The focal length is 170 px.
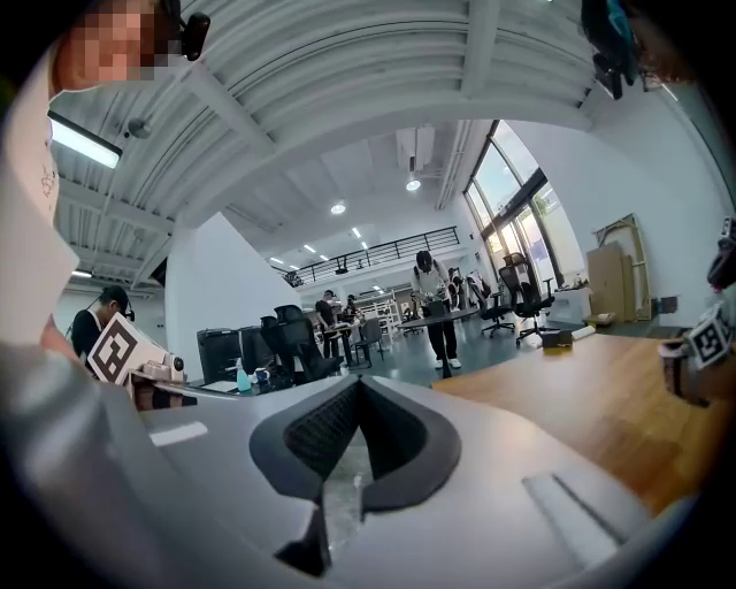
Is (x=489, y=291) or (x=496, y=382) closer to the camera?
(x=496, y=382)

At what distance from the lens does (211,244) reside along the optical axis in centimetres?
239.6

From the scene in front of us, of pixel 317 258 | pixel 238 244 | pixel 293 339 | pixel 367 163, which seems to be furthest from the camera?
pixel 317 258

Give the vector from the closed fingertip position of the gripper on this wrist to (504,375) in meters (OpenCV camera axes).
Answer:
(0.662, 0.348, 0.533)

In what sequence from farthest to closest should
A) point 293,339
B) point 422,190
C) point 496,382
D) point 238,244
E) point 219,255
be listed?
point 422,190
point 238,244
point 219,255
point 293,339
point 496,382

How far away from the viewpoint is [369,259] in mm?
6859

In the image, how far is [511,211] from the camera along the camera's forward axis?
10.762 ft

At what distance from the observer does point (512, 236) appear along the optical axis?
11.766ft

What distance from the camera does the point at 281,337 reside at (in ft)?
5.260

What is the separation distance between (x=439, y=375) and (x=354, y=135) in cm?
257.9

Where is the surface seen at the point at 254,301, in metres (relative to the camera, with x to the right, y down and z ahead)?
(-2.260, 0.231, 3.195)

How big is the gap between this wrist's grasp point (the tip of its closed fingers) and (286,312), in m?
1.628

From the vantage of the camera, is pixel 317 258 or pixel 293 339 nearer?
pixel 293 339

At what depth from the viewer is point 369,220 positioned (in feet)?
21.478

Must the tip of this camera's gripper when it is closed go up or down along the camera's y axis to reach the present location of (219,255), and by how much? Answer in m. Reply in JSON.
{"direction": "up", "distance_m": 0.678}

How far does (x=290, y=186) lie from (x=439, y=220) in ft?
18.500

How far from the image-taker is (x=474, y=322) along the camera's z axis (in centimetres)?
412.1

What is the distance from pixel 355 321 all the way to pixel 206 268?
275.8 cm

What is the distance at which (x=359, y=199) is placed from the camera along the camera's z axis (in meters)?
6.420

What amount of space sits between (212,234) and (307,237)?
4545 millimetres

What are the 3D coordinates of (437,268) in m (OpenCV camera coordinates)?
(0.872, -0.267, 1.992)

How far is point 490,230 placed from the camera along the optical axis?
14.436ft

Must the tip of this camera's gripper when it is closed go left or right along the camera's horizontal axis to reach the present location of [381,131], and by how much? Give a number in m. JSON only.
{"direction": "right", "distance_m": 0.142}

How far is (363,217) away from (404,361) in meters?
5.616

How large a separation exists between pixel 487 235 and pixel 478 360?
4.505m

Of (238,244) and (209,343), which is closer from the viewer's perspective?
(209,343)

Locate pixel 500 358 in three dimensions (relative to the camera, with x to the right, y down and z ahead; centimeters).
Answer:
(167.1, 83.5, 173.8)
